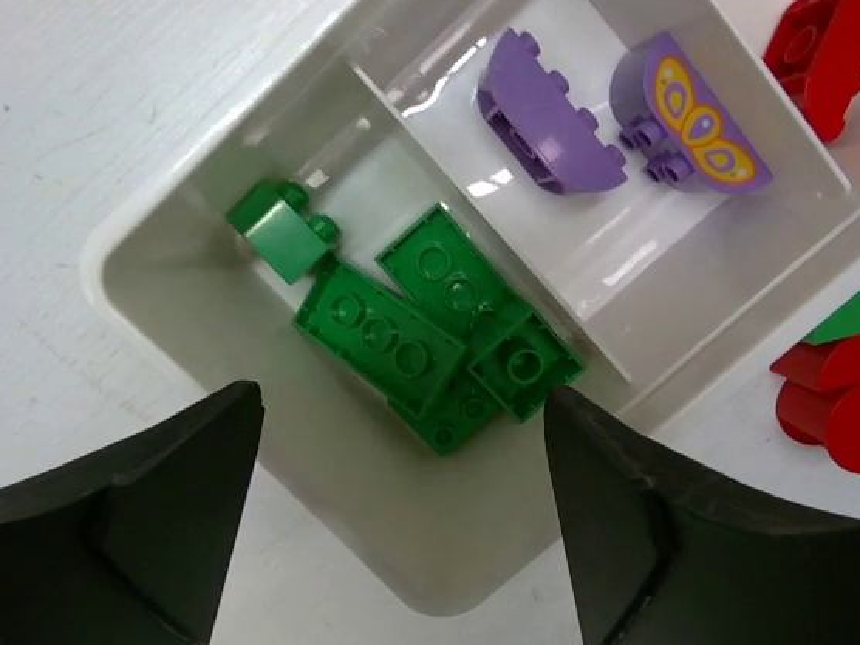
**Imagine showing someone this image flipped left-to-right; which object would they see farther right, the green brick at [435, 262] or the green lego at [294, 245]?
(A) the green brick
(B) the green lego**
B

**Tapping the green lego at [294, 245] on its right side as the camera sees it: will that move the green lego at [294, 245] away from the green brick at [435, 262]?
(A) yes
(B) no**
A

